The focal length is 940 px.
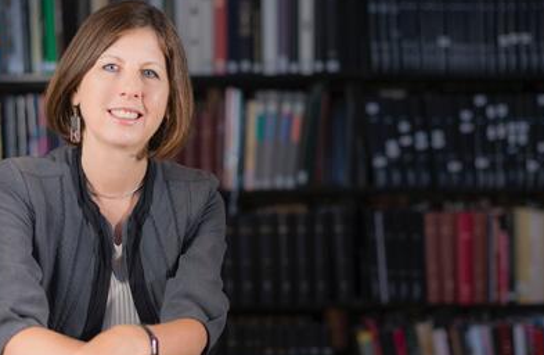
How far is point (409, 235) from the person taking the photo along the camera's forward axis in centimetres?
320

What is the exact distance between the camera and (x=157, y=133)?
1.72 metres

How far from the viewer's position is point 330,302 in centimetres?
319

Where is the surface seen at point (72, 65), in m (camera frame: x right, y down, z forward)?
(-0.34, -0.19, 1.57)

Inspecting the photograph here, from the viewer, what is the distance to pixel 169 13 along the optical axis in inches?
125

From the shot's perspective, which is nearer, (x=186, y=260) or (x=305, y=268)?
(x=186, y=260)

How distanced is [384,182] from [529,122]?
0.53 meters

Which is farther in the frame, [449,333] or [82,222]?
[449,333]

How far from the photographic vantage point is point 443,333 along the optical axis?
3.19m

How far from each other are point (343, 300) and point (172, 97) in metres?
1.68

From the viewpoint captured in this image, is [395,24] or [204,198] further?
[395,24]

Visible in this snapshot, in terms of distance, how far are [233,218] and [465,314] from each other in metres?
0.98

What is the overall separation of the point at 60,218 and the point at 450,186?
1.93 meters

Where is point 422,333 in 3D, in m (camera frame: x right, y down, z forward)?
(0.52, 0.53, 3.21)

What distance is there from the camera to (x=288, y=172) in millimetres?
3194

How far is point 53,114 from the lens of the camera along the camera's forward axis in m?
1.64

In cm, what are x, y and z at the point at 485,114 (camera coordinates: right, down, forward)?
(72, -21, 320)

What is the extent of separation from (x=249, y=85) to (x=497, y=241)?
1.02 m

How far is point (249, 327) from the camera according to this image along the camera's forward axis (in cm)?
317

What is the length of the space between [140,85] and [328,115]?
70.6 inches

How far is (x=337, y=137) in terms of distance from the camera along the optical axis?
3.28 meters
